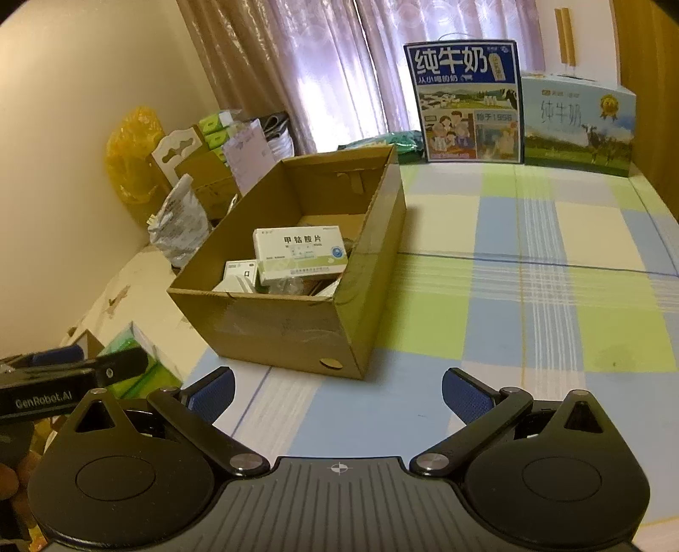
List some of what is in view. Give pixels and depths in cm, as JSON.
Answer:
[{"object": "smaller white packet", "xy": [240, 272], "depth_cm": 41.1}, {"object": "open cardboard box", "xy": [293, 327], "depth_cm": 29.8}]

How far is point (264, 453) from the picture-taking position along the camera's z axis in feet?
0.99

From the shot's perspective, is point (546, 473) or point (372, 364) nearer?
point (546, 473)

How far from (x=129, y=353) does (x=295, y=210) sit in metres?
0.47

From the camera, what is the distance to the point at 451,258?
44.3 centimetres

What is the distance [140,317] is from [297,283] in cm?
99.2

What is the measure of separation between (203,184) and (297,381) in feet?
3.65

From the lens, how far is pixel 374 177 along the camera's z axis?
1.673ft

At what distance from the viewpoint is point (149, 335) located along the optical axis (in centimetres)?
96.5

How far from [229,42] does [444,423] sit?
205.6 centimetres

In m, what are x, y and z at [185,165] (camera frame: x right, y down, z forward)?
(-0.636, -0.532, 1.137)

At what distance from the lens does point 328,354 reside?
1.040ft

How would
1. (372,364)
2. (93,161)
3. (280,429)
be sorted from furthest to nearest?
(93,161) → (372,364) → (280,429)

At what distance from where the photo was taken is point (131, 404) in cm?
7.4

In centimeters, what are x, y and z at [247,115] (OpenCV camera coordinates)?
(-57.1, -112.6, 172.1)

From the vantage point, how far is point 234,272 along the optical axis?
1.357 ft

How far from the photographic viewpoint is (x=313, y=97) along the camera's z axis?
147.8 cm

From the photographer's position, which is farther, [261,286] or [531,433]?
[261,286]
